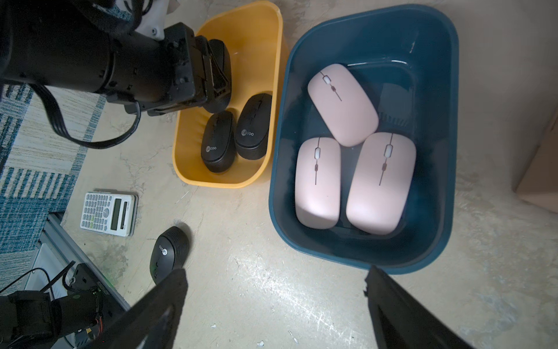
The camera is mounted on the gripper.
What is the true 3D distance from the dark blue plastic bin @ column 432, row 76 to the white keypad calculator @ column 108, row 213?
1: 13 inches 2: 74 inches 3: 41 inches 4: 23 inches

4

How far is the dark blue plastic bin @ column 432, row 76 from where the picture was taken?
1: 8 inches 2: 5 inches 3: 13 inches

1

Could you figure out which of point column 172, row 181 and point column 366, row 179 is farther away?
1: point column 366, row 179 2: point column 172, row 181

2

Give me the direct distance from point column 172, row 181 to point column 425, row 245.
1: 32 inches 2: 8 inches 3: 15 inches 4: 4 inches

3

From where the camera sits, does point column 331, row 276 lie nearer than the white keypad calculator @ column 108, row 213?
1: Yes 2: No

1

How far from the camera would you say point column 481, row 291 is?
1: 16 inches 2: 8 inches

2

Say the depth of point column 425, row 245.
1: 7 inches 2: 11 inches 3: 4 inches

1

Give the depth of point column 486, row 325 relative to the camera.
1: 3 inches 2: 16 inches 3: 35 inches 4: 7 inches

4

